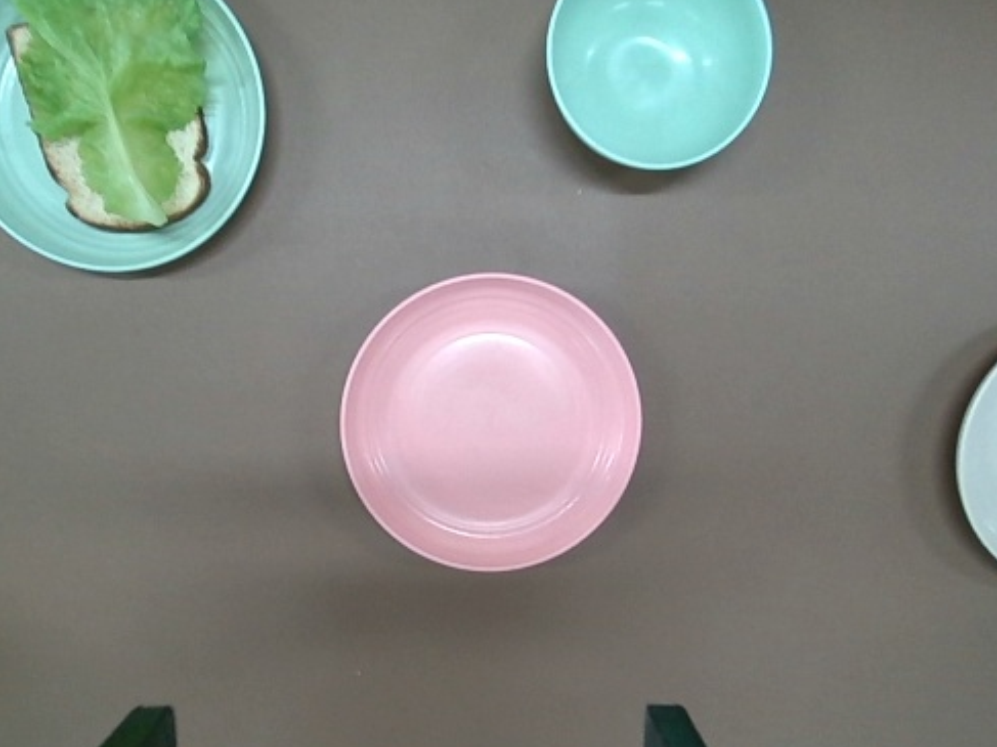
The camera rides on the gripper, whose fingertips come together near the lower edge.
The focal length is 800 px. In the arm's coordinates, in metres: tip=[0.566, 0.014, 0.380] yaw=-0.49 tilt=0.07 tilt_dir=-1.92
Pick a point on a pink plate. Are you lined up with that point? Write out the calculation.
Pink plate: at (490, 426)
Going straight down, the gripper lands at: (442, 427)
Gap right in the image ~ 0.032 m
Gap up in the image ~ -0.001 m
Image right, in the arm's axes = (cos(yaw), sin(yaw)) = (cos(-0.49), sin(-0.49)) = (0.882, -0.471)
Image up, in the arm's axes = (-sin(yaw), cos(yaw)) = (0.471, 0.882)
Move = gap right * image right + gap up * image up = 0.032 * (0.882, -0.471) + (-0.001) * (0.471, 0.882) = (0.028, -0.016) m
New position = tip + move = (0.566, 0.014) + (0.028, -0.016) = (0.594, -0.002) m
Distance to move = sqrt(0.028**2 + (-0.016)**2) = 0.032 m
Lined up (within 0.02 m)? 0.032 >= 0.02, so no
